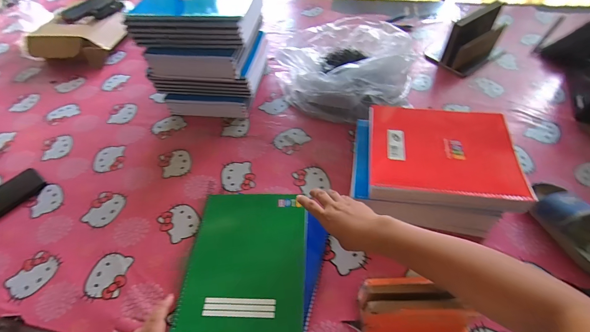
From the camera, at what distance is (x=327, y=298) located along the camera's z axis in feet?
1.50

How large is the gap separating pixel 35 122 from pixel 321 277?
85.7cm

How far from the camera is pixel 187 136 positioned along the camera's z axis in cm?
71.7

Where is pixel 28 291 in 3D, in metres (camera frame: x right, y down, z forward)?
(-0.470, 0.222, 0.509)

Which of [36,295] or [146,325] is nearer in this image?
[146,325]

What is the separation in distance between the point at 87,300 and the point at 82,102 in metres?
0.59

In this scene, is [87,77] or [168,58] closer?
[168,58]

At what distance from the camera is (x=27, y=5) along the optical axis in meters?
1.02

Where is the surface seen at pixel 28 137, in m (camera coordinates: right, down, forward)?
(-0.685, -0.073, 0.752)

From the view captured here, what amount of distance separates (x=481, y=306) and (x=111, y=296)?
55.5 centimetres

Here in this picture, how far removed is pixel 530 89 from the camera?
77.7 centimetres

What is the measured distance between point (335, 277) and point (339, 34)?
594mm

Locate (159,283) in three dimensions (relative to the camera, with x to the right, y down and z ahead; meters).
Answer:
(-0.236, 0.205, 0.497)

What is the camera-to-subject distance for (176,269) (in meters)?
0.51

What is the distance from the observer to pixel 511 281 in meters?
0.26

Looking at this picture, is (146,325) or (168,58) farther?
(168,58)

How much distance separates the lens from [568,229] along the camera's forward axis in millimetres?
461

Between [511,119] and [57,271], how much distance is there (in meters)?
1.04

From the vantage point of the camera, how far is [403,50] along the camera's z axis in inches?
24.47

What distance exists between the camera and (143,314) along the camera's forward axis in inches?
18.34

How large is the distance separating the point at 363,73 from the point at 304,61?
0.461 ft

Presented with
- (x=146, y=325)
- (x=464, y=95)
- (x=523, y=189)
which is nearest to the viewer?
(x=146, y=325)

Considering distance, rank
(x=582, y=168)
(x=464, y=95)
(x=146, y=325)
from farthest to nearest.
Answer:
(x=464, y=95) > (x=582, y=168) > (x=146, y=325)
